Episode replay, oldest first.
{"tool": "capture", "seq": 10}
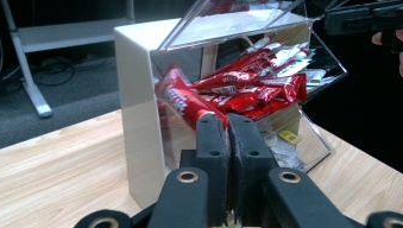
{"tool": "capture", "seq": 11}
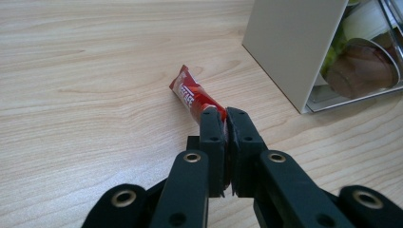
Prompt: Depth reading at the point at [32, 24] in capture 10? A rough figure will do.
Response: 6 ft.

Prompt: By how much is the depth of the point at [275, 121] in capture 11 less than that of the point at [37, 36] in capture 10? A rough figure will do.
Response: 5 ft.

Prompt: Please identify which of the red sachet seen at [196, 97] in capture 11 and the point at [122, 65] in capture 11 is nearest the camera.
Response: The red sachet seen at [196, 97] in capture 11.

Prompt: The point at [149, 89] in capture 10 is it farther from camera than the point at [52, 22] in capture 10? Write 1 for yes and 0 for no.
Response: 0

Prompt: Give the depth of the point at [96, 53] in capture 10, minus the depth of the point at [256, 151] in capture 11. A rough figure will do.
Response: 7 ft.

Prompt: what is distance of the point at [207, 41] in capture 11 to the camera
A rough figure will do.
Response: 1 ft.

